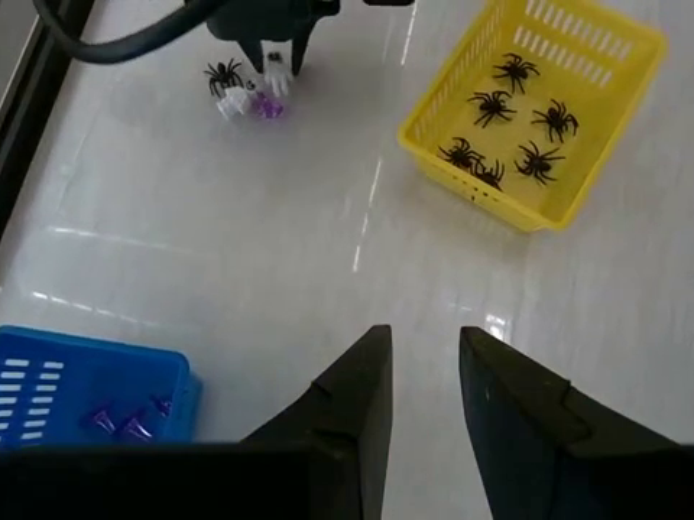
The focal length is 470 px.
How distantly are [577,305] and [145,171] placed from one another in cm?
31.5

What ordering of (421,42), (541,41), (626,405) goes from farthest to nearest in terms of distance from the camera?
(421,42) > (541,41) > (626,405)

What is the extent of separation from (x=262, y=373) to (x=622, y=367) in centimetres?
23.1

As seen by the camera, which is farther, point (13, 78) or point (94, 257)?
point (13, 78)

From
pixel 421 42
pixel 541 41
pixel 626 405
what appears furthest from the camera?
pixel 421 42

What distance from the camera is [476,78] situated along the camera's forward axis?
336 millimetres

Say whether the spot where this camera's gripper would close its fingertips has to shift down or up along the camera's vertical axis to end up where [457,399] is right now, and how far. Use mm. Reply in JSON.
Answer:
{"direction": "down", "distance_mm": 68}

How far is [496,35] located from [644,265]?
0.627 feet

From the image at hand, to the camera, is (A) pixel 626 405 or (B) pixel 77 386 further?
(B) pixel 77 386

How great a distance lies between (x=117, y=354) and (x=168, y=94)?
0.655 ft

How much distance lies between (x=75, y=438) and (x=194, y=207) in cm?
16.4

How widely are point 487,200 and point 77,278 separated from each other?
28.0 centimetres

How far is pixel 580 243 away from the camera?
0.305m

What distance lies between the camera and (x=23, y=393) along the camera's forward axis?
28.4 cm

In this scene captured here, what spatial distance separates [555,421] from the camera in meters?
0.062

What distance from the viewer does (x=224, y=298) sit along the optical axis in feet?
1.050

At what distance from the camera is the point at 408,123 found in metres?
0.275

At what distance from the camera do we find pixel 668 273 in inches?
11.60

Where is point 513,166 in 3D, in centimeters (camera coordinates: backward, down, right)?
(-32.0, -6.5, 11.7)

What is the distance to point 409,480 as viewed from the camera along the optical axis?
0.281 m

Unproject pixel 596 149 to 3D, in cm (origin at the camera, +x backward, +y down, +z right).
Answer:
(-27.8, -6.9, 15.5)

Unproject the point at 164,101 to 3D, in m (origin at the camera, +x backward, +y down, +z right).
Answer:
(-0.362, -0.118, -0.136)

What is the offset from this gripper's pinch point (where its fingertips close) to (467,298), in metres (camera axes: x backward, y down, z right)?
(-0.196, 0.005, 0.061)

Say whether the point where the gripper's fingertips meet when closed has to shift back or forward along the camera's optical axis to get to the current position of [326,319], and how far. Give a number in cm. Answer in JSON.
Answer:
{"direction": "forward", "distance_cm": 20.2}

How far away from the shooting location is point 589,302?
0.295 meters

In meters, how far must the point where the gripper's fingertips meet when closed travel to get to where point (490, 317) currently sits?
0.206

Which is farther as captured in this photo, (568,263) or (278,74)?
(278,74)
